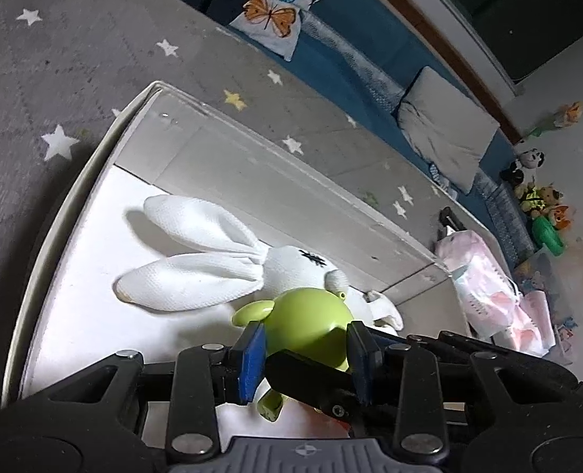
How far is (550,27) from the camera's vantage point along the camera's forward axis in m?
2.196

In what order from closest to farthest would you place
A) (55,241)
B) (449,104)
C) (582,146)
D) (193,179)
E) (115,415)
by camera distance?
(115,415), (55,241), (193,179), (449,104), (582,146)

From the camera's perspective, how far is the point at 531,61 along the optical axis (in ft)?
8.020

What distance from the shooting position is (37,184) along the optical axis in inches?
7.33

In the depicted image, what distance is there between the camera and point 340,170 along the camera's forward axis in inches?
16.99

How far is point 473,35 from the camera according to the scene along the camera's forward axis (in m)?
2.226

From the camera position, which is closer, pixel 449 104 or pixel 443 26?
pixel 449 104

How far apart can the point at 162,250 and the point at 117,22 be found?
0.780 ft

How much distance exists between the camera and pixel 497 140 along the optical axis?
7.053 ft

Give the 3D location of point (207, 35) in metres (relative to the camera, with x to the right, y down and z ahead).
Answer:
(-0.096, -0.225, 0.395)

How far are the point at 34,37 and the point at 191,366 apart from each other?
0.286 metres

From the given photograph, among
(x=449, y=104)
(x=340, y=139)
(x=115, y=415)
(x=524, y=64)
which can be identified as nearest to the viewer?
(x=115, y=415)

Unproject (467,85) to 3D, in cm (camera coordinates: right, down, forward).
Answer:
(113.6, -99.0, 225.5)

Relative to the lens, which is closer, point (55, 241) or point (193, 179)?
point (55, 241)

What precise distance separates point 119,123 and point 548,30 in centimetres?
325.0

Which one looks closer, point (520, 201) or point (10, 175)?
point (10, 175)

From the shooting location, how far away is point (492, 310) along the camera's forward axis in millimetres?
432

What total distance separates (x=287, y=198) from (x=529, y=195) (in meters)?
2.397

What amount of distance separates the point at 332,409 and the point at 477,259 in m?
0.362

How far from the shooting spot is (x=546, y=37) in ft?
7.436

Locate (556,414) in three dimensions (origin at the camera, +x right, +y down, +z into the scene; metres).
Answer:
(0.052, 0.035, 0.059)

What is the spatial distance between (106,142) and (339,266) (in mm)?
205

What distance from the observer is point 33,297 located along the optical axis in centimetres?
10.0
